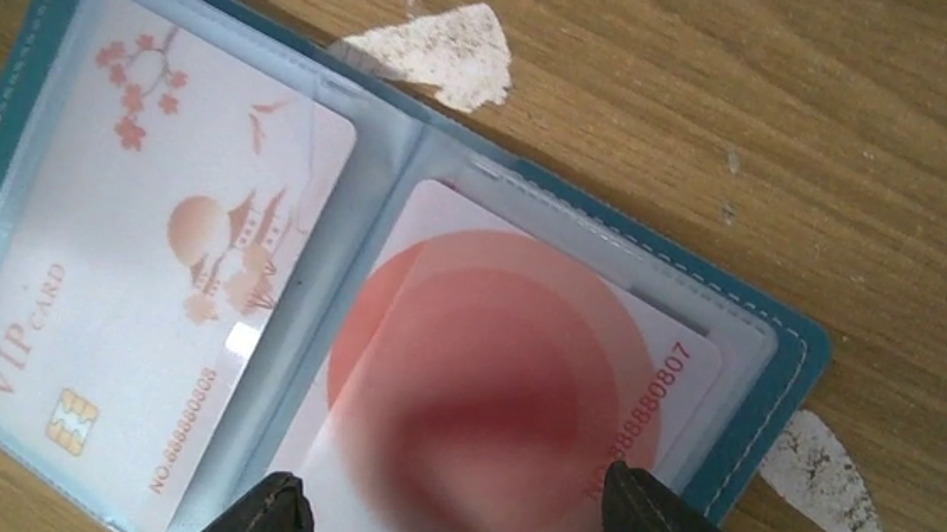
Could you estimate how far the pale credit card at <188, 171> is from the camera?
approximately 11.5 centimeters

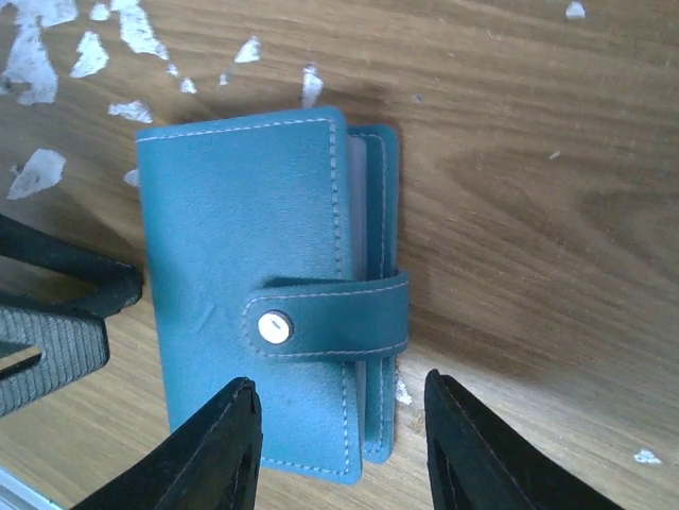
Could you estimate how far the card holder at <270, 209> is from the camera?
approximately 11.2 centimeters

